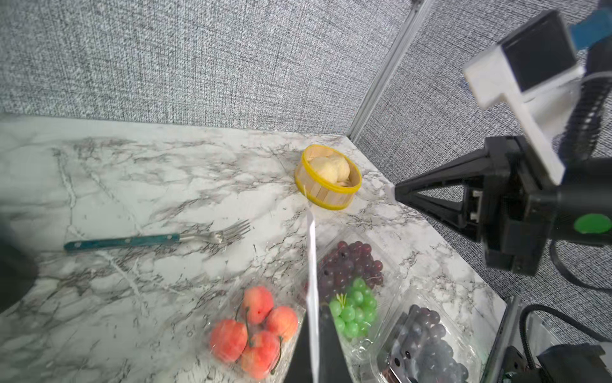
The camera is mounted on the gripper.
Tell me which of point (x=454, y=81) and point (x=128, y=318) is more distant from the lens. Answer in a sentence.
Of point (x=454, y=81) and point (x=128, y=318), the one farther from the camera is point (x=454, y=81).

Of point (x=225, y=38) and point (x=401, y=94), which is a longer way from the camera? Answer in a sentence.
Of point (x=225, y=38) and point (x=401, y=94), the one sitting further away is point (x=401, y=94).

Measured from the camera, is point (x=181, y=97) farther than point (x=403, y=317)?
yes

Under 120 centimetres from the camera, point (x=482, y=26)?
yes

